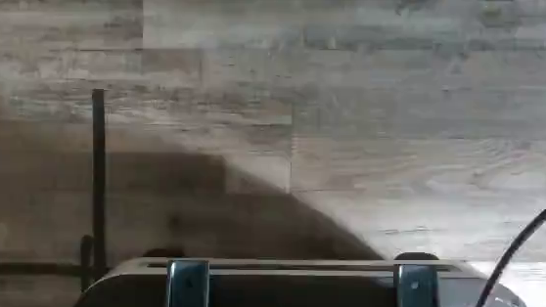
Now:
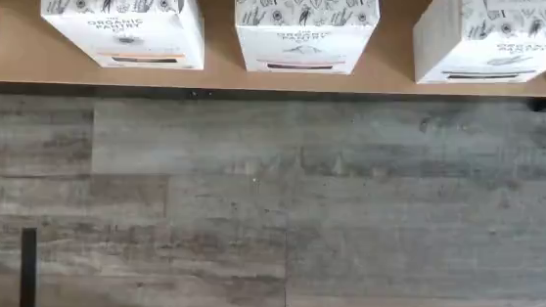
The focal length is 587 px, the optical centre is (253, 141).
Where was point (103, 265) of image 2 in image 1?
[154, 116]
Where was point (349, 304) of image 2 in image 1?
[339, 144]
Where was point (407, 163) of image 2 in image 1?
[385, 39]
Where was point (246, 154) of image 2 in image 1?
[262, 33]
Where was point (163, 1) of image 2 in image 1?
out of view
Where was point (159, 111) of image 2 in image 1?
out of view
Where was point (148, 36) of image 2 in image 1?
out of view
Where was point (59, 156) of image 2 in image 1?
[117, 34]
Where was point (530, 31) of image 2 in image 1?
out of view
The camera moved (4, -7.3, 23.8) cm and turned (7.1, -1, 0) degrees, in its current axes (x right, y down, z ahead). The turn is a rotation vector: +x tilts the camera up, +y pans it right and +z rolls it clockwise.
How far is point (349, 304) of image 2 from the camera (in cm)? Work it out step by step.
In image 1: (339, 144)
Lens distortion: small
Corrected for the turn = (339, 144) rotated by (-7.1, 1, 0) degrees = (350, 217)
Parallax in y = 217 - 304 = -87 px
Pixels from centre = 217 - 141 = 76 px
Depth = (focal length · move down - pixels from centre · move ahead) / parallax = (587 · (-7.3) - 76 · 23.8) / (-87) = (-4285.1 - 1808.8) / (-87) = -6093.9 / (-87) = 70.0 cm
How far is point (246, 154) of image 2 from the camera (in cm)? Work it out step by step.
In image 1: (262, 33)
Lens distortion: small
Corrected for the turn = (262, 33) rotated by (-7.1, 1, 0) degrees = (272, 107)
Parallax in y = 107 - 154 = -47 px
Pixels from centre = 107 - 141 = -34 px
Depth = (focal length · move down - pixels from centre · move ahead) / parallax = (587 · (-7.3) - (-34) · 23.8) / (-47) = (-4285.1 - (-809.2)) / (-47) = -3475.9 / (-47) = 74.0 cm
